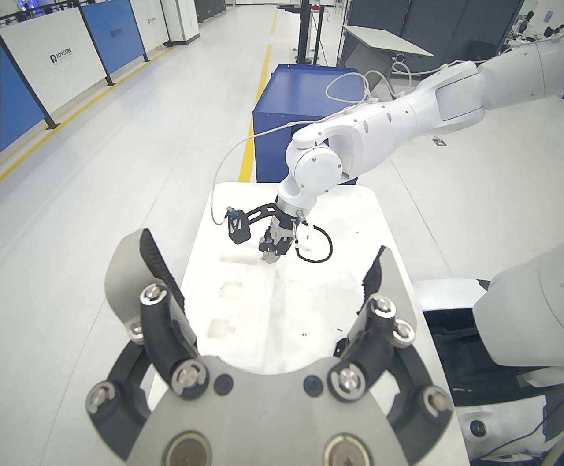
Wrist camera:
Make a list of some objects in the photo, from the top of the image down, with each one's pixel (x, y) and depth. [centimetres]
- dark grey divider panel: [389, 15], 274.1 cm
- white partition panel: [149, 18], 386.5 cm
- blue partition panel: [112, 24], 298.0 cm
- grey folding table: [374, 49], 181.1 cm
- blue metal cabinet: [293, 92], 82.4 cm

